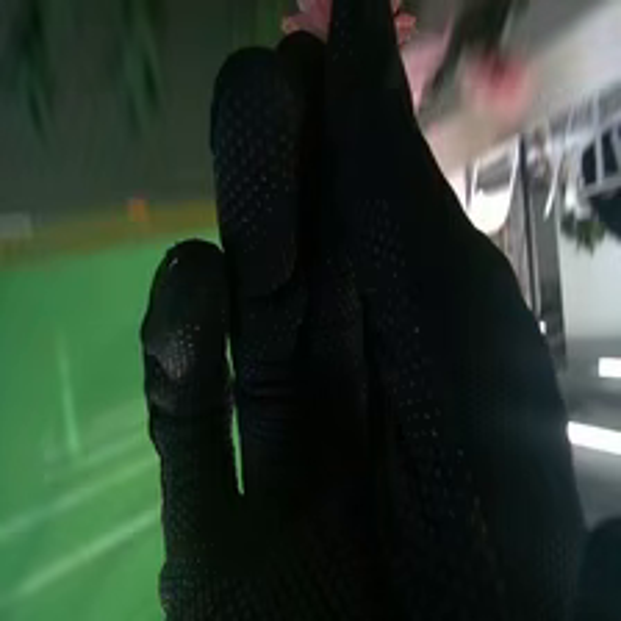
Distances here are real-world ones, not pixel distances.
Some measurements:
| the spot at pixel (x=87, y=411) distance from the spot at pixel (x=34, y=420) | 5 centimeters. |
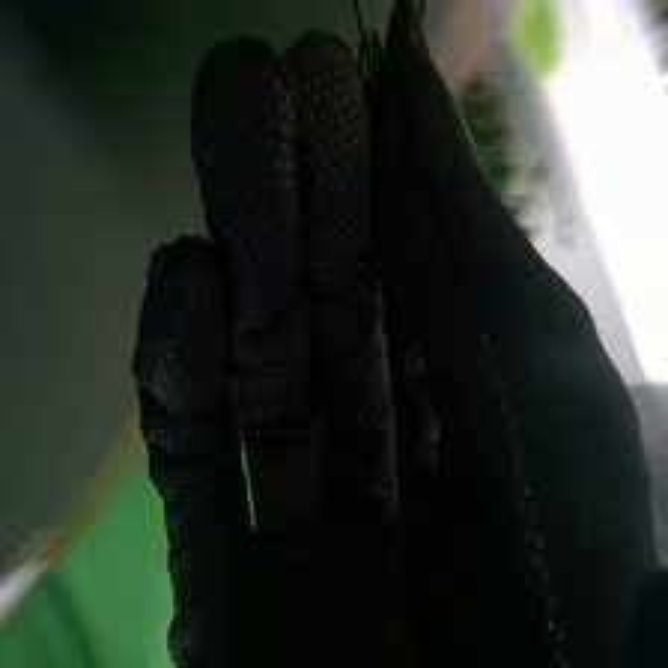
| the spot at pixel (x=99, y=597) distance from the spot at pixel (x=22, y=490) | 23 centimeters. |
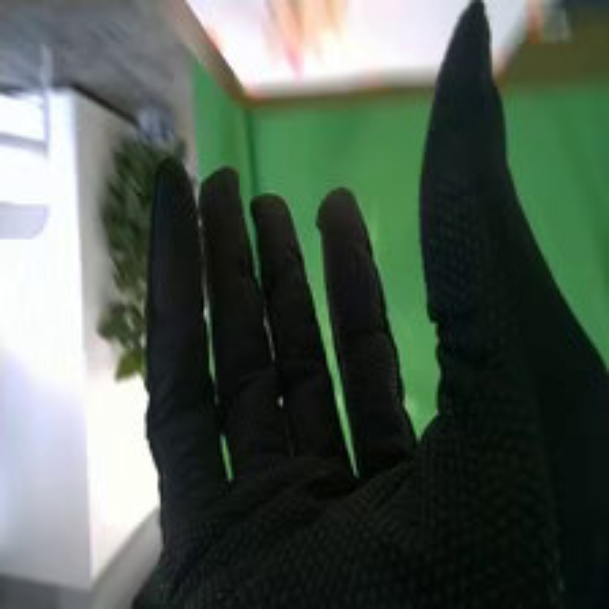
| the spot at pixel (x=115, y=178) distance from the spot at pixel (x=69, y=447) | 132 centimeters. |
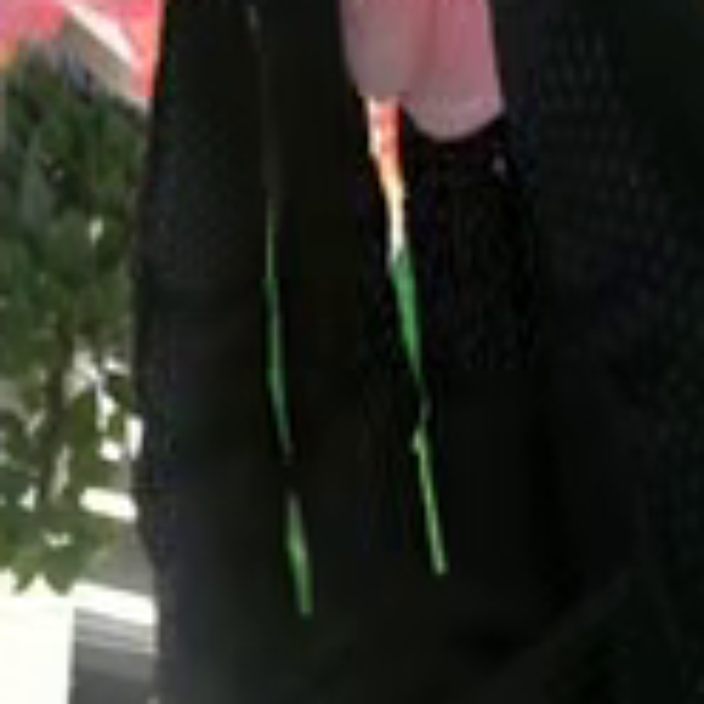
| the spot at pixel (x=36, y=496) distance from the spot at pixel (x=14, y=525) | 10 centimeters. |
